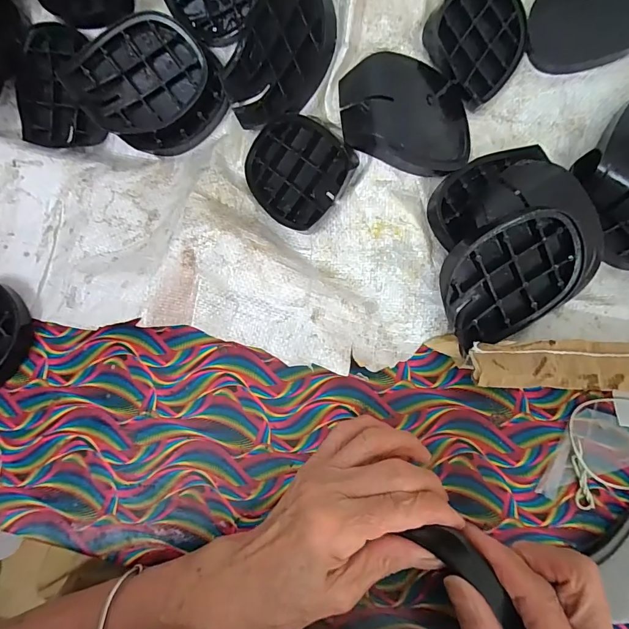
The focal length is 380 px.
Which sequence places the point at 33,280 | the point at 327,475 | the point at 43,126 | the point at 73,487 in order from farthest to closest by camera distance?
the point at 43,126 → the point at 33,280 → the point at 73,487 → the point at 327,475

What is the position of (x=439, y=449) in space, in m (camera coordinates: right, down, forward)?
(0.101, 0.109, 0.306)

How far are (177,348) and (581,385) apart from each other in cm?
32.6

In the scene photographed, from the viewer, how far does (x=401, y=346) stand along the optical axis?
325 millimetres

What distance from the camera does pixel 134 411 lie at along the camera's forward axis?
31.8 centimetres

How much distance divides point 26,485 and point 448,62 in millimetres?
500

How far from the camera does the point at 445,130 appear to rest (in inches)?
12.95

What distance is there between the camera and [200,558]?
241 millimetres

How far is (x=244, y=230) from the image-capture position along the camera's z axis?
334 mm

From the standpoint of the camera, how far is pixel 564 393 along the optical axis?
0.32 meters

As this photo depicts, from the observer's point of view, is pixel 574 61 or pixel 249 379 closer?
pixel 249 379

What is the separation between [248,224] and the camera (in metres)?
0.35

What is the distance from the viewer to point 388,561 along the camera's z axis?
0.21 m

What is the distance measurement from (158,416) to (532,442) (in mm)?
309

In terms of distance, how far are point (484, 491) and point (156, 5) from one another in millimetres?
529

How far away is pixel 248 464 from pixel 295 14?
0.38m

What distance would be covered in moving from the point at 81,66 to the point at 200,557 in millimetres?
421

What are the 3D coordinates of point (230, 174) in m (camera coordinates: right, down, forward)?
(-0.083, -0.138, 0.374)

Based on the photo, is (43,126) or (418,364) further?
(43,126)

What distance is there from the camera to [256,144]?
1.177ft

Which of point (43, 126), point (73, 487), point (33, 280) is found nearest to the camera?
point (73, 487)

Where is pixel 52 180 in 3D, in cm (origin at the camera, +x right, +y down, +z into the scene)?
(-24.7, -12.6, 35.6)

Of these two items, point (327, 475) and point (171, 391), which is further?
point (171, 391)
